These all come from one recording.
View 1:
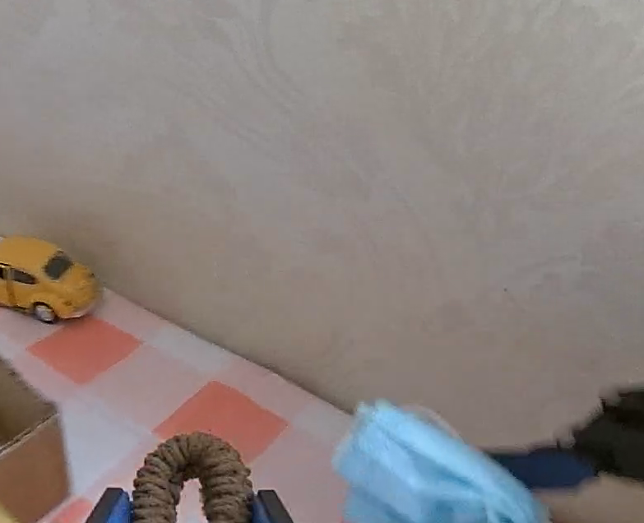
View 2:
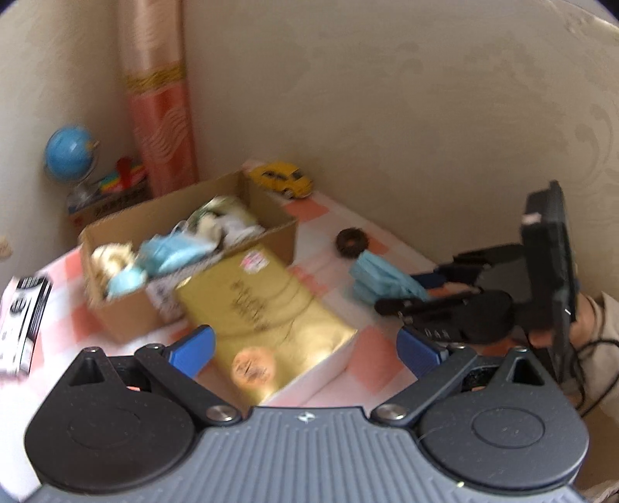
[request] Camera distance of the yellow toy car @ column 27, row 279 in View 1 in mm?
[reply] Around 370 mm.
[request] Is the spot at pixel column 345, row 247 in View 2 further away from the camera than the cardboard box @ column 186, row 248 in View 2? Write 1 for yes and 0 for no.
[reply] 1
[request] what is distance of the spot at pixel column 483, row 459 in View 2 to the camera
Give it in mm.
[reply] Depth: 39 mm.
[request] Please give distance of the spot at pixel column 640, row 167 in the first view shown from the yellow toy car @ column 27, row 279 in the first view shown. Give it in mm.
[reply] Roughly 359 mm in a straight line.
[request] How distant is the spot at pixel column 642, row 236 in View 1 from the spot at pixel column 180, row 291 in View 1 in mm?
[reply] It's about 277 mm.
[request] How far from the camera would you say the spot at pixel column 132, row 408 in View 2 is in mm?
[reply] Close to 54 mm.
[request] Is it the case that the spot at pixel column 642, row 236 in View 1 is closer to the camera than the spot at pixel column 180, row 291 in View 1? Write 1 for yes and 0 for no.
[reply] 1
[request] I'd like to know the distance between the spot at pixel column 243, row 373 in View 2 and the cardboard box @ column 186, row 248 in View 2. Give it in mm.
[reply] It's about 129 mm.
